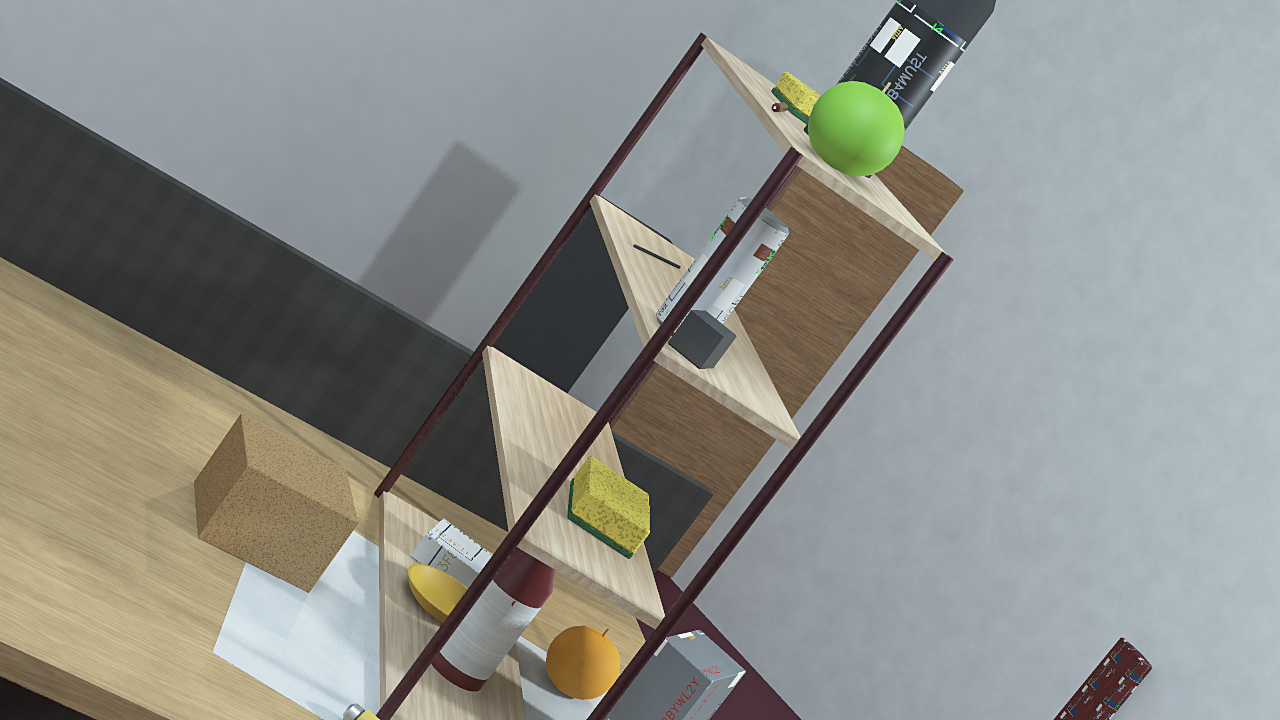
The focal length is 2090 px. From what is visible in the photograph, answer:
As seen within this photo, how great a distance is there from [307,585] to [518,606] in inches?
7.85

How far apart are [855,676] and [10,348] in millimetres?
3357

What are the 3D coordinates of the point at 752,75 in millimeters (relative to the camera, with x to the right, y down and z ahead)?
(113, -286, 2108)

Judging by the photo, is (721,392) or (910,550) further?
(910,550)

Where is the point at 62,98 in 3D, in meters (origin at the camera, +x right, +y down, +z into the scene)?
(-1.259, -0.570, 4.565)

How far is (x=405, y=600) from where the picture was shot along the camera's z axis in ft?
6.789

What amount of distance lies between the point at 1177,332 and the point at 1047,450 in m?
0.408

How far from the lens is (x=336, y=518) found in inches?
76.41

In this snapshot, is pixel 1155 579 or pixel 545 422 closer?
pixel 545 422

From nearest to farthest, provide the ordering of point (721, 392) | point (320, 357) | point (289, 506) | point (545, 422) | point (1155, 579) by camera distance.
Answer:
point (721, 392) < point (289, 506) < point (545, 422) < point (320, 357) < point (1155, 579)

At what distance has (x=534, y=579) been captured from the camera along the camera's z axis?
194.8 cm

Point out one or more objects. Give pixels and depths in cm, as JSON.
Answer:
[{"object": "sponge", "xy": [609, 507], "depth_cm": 190.7}]

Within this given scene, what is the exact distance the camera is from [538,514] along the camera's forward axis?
1778 mm

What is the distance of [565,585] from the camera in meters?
2.432

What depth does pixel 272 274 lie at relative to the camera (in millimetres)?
2278

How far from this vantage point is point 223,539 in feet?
6.310

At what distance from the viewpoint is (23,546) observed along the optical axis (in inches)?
66.86

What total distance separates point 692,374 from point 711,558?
0.558 feet
